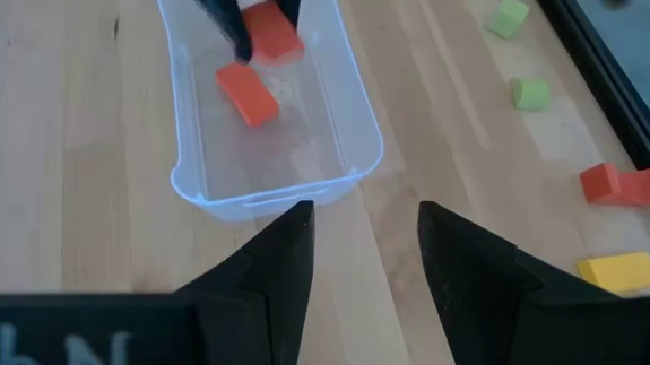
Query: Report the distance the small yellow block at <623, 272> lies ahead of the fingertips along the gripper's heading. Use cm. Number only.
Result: 16.3
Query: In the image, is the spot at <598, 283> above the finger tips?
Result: no
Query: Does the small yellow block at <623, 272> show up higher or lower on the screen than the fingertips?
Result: lower
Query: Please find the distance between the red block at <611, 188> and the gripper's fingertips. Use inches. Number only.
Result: 12.9
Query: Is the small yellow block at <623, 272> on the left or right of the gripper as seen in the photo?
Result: right
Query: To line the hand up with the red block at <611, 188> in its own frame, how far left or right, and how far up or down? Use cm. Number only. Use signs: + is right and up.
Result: 24.2, -8.2
